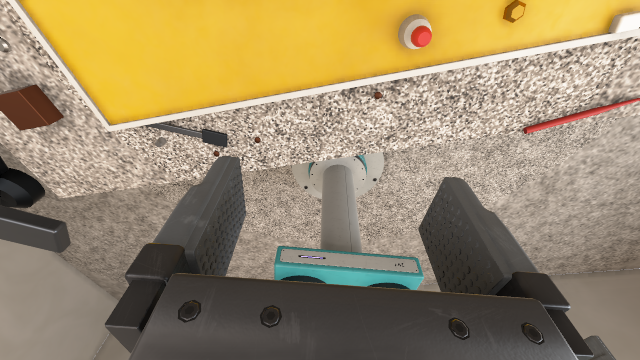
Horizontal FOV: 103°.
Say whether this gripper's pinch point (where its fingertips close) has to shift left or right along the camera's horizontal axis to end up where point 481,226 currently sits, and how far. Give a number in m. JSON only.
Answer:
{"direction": "right", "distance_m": 0.051}

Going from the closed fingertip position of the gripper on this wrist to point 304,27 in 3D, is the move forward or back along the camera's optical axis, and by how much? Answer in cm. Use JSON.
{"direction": "forward", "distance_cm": 31.9}

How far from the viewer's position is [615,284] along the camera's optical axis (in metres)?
2.050

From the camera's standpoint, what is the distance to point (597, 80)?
53.6 centimetres

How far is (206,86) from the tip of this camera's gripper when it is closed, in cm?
49.5

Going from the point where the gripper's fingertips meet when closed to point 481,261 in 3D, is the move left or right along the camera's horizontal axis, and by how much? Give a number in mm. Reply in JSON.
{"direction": "right", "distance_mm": 48}

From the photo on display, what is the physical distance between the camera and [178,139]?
0.650 meters

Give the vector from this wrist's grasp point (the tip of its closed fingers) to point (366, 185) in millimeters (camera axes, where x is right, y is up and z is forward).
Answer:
(278, -25, 1459)

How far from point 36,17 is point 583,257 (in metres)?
3.159

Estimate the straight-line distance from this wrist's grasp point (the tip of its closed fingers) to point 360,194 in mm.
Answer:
1528

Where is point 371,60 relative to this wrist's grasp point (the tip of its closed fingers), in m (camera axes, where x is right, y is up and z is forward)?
(0.087, 0.231, 0.349)

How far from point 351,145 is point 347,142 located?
14 millimetres

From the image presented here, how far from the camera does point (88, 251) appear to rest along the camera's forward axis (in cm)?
217.2

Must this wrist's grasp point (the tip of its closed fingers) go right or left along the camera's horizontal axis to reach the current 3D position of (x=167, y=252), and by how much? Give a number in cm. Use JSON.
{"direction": "left", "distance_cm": 5.2}

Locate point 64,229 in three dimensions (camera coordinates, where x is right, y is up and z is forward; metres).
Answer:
(-0.844, -0.164, 0.852)

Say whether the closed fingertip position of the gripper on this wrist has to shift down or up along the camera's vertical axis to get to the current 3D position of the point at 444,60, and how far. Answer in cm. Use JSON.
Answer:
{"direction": "up", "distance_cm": 22.9}

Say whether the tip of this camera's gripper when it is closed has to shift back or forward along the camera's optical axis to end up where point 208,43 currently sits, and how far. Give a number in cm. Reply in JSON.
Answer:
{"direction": "forward", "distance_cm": 33.9}

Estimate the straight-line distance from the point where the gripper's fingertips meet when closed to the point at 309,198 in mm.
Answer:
1607

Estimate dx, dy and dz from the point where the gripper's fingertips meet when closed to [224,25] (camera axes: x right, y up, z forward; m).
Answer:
(-0.176, 0.279, 0.320)

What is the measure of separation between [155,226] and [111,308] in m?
1.439
